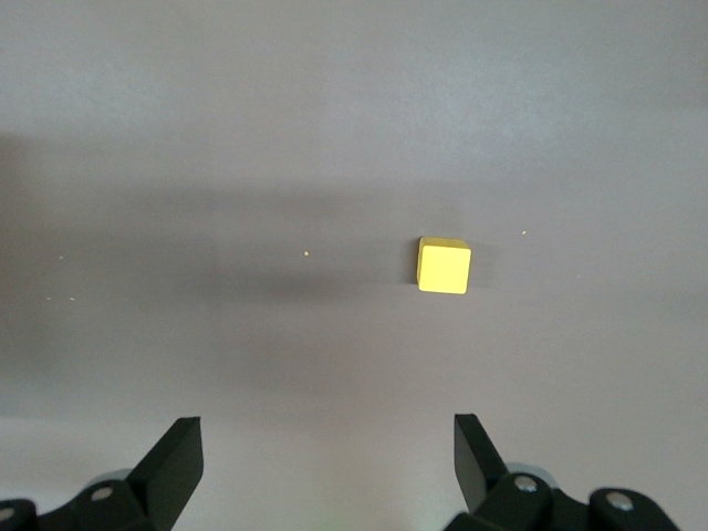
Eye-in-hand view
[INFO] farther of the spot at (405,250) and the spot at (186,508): The spot at (186,508).
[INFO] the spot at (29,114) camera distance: 49.1 centimetres.
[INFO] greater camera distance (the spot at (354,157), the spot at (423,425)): The spot at (423,425).
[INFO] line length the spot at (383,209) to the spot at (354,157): 6.5 centimetres.
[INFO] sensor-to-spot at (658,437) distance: 52.4 centimetres.
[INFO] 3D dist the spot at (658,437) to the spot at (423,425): 28.9 centimetres.
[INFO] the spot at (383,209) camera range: 48.3 centimetres.
